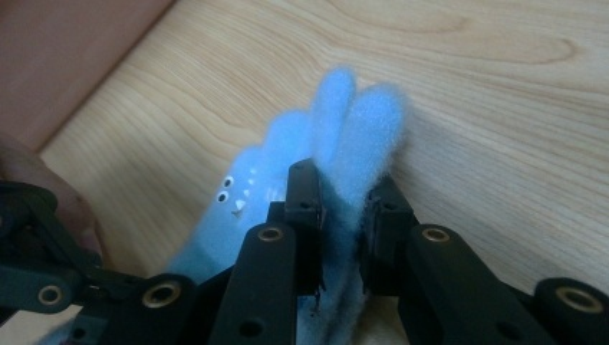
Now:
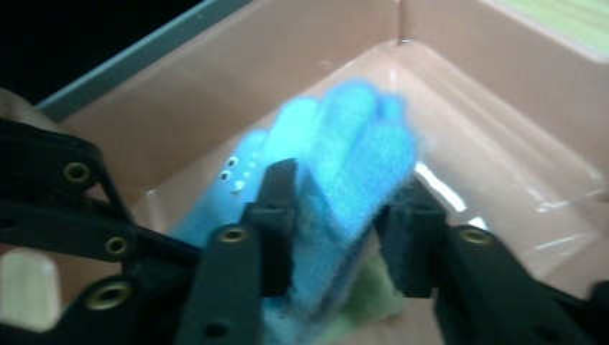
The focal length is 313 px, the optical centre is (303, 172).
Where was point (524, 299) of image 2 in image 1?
on the gripper
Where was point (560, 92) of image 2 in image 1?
out of view
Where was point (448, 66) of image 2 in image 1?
out of view
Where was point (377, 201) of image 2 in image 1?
moved
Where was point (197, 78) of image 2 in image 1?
out of view
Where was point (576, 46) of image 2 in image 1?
out of view
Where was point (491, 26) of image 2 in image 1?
out of view
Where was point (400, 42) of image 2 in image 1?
out of view
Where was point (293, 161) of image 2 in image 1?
moved
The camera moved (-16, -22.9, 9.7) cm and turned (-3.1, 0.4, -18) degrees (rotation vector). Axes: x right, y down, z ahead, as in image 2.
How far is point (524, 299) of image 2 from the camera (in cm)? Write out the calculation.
In image 1: it moves with the camera, so can't triangulate
Estimated depth: about 5.2 cm
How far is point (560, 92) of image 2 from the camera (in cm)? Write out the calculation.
In image 1: out of view, so can't triangulate
Estimated depth: about 14.9 cm
